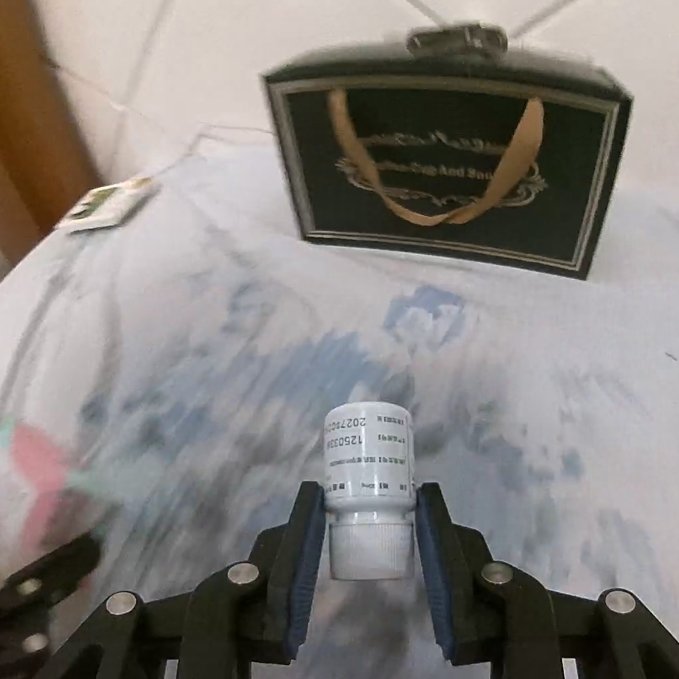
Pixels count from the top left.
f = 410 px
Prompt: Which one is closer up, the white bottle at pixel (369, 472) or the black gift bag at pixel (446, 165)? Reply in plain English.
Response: The white bottle is closer.

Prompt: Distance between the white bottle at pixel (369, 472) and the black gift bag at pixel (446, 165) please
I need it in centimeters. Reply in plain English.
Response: About 25.3 cm, straight-line.

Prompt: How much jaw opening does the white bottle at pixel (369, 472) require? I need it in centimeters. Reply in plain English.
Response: 2.6 cm, roughly.

